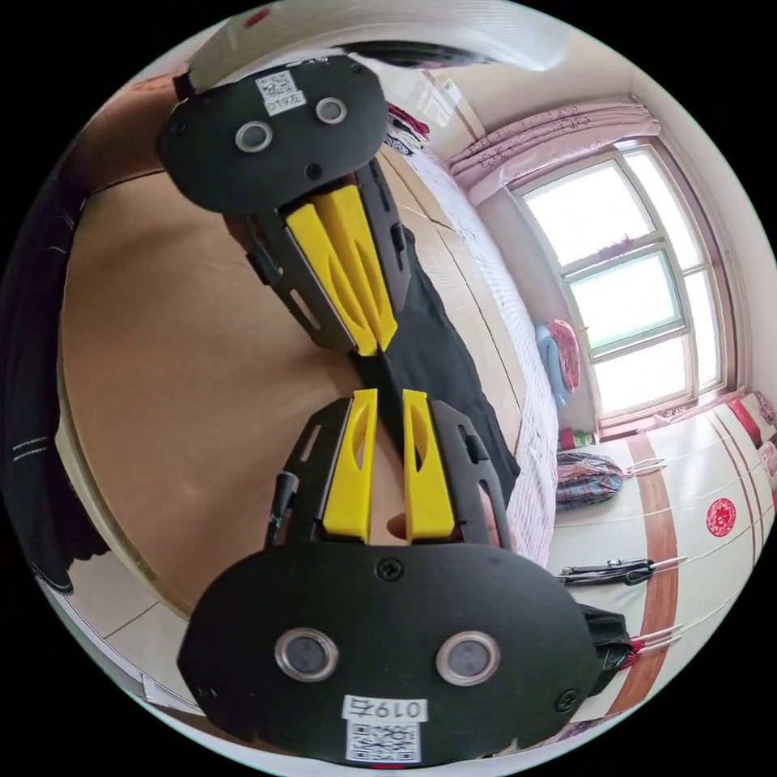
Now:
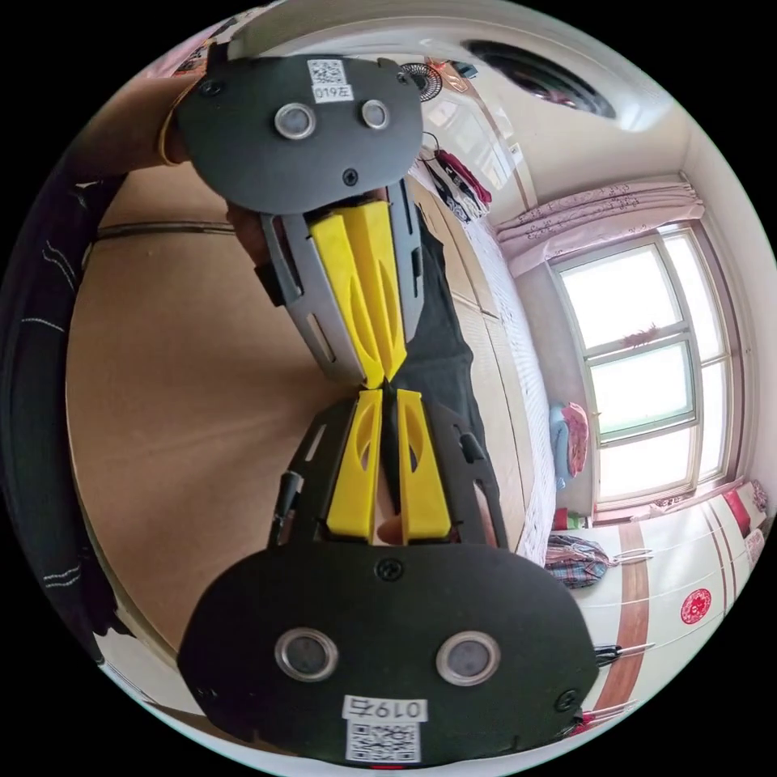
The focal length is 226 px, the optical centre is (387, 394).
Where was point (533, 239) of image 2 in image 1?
[487, 167]
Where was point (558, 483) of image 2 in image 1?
[557, 401]
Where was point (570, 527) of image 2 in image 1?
[577, 445]
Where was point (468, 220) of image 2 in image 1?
[410, 153]
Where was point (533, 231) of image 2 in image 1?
[486, 159]
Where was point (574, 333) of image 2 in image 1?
[546, 253]
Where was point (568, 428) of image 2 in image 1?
[556, 343]
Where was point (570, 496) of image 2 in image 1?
[572, 415]
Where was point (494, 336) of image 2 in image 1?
[451, 243]
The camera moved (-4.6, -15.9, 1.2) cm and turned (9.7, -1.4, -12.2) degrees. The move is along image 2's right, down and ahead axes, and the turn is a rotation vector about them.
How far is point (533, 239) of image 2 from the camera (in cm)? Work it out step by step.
Same point in image 1: (487, 167)
Lens distortion: too large to triangulate
Estimated depth ≈ 200.9 cm
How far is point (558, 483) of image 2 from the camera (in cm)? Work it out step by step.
Same point in image 1: (557, 401)
Lens distortion: too large to triangulate
Estimated depth ≈ 200.3 cm
